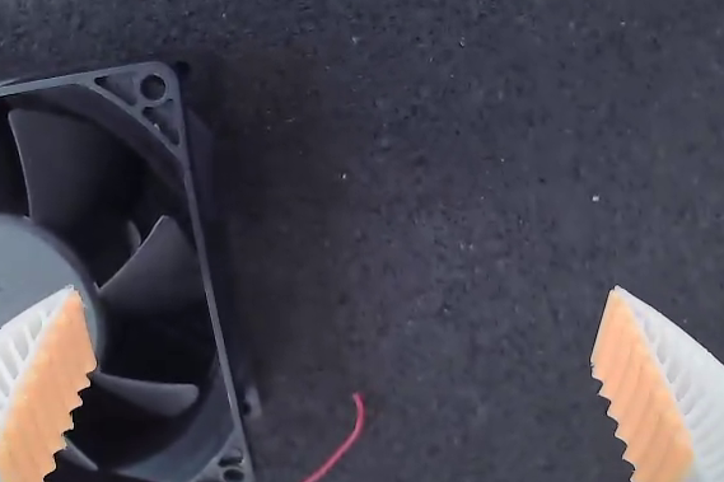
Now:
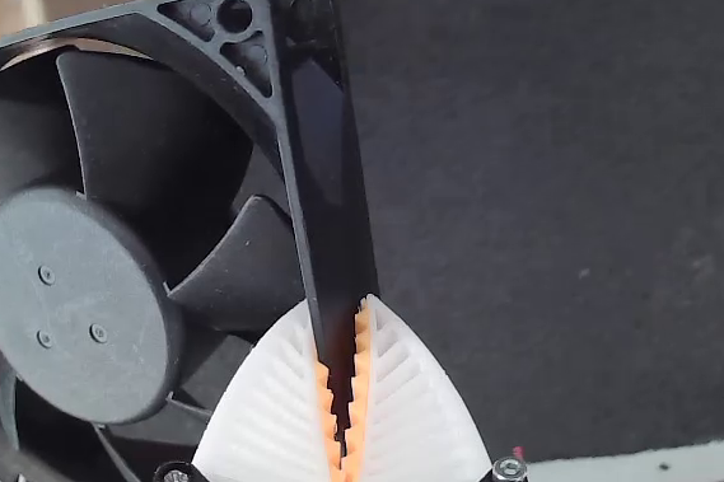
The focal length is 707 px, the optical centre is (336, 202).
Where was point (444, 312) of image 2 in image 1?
out of view
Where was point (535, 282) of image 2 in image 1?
out of view
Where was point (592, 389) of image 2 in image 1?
out of view
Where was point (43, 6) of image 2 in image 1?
out of view
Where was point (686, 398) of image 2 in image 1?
out of view
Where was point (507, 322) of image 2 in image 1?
out of view
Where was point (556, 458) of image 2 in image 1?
out of view
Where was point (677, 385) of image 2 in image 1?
out of view
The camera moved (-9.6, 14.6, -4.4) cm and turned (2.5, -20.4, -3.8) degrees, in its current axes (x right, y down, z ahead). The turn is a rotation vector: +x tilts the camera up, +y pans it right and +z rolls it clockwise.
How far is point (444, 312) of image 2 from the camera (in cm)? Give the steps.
Match in image 1: out of view, so can't triangulate
Depth ~ 27.1 cm
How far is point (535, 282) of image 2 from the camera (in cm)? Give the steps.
Match in image 1: out of view, so can't triangulate
Depth ~ 25.7 cm
